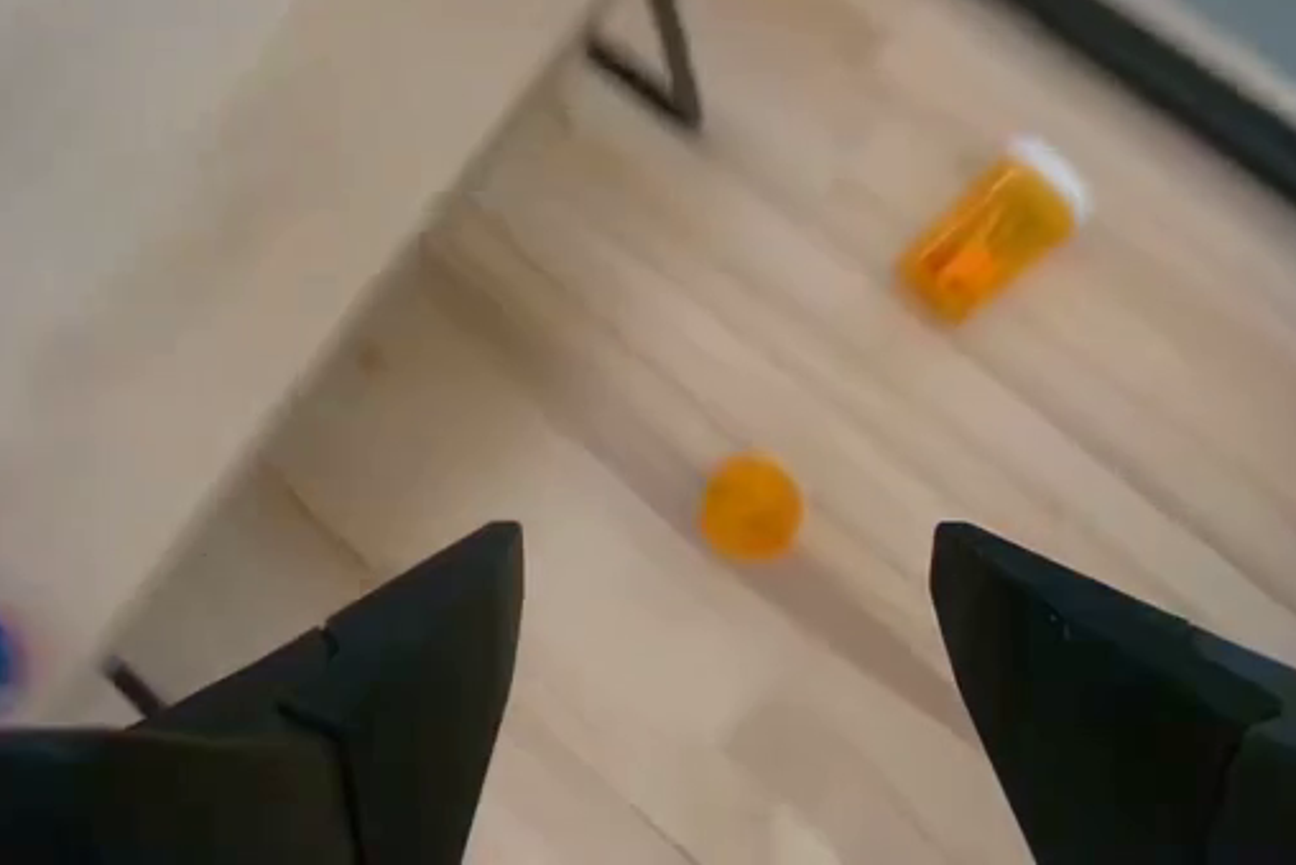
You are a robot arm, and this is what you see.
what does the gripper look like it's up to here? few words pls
Probably reaching for a round orange object
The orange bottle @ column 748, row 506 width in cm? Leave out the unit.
3.9
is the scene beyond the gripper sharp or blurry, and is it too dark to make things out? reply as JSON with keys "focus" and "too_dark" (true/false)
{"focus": "blurry", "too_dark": false}
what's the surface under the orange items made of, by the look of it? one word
wood
